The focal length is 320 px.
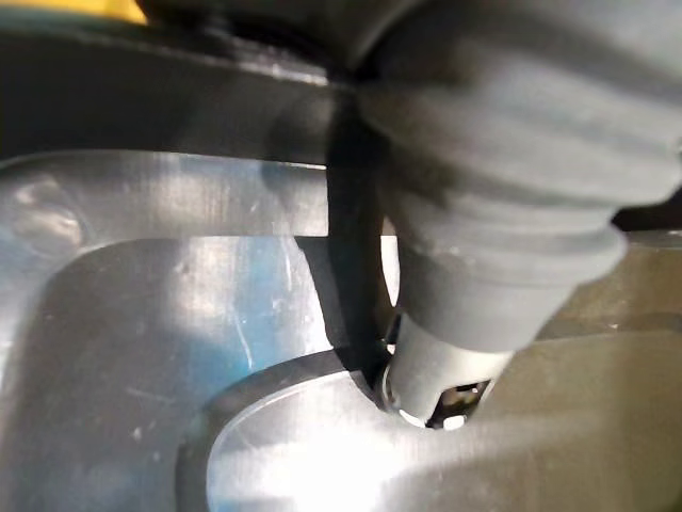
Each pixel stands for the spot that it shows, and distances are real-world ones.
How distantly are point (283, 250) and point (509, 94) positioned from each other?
6.1cm

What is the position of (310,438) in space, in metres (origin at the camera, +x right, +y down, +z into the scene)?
(-0.010, 0.046, 0.084)

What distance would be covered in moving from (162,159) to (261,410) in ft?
0.216

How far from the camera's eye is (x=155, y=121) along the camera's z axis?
76mm

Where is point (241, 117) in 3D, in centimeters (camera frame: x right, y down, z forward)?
(-2.0, -2.8, 6.1)

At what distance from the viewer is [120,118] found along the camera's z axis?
0.260 feet

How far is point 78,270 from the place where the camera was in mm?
74

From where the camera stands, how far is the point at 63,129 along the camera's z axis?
81 mm

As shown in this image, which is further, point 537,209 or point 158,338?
point 158,338

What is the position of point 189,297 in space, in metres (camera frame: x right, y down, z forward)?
(-0.040, 0.008, 0.079)

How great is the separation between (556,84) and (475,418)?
3.74 inches

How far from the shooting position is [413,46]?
73 mm

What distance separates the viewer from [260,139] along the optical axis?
70mm

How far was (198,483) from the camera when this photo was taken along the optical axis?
0.238 ft

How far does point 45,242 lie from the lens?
0.071 meters

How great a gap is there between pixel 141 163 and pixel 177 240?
1.9cm

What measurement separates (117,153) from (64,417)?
0.195ft

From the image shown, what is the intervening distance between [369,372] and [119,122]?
0.092 meters

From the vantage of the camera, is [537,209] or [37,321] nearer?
[537,209]

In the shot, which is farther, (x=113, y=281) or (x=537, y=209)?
(x=113, y=281)

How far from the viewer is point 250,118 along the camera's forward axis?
0.061 metres
